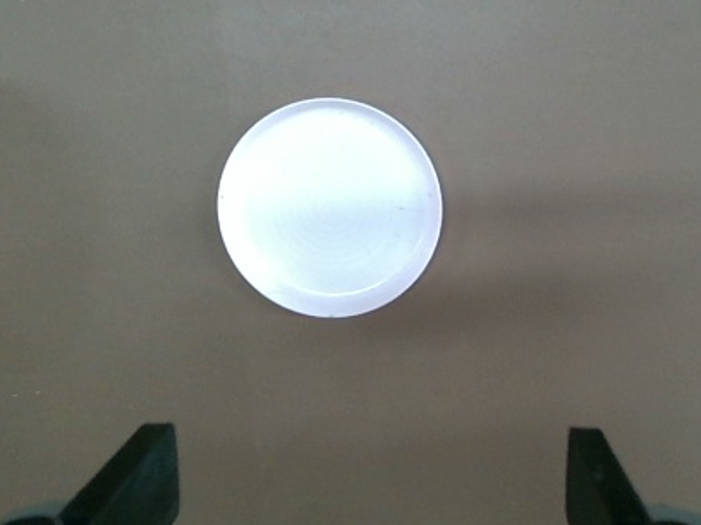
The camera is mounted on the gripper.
Need depth of the empty pink plate at (332, 208) from the camera. No need to be exact.
Around 22 in
Left or right: where is the empty pink plate at (332, 208) relative to the jaws?
Left
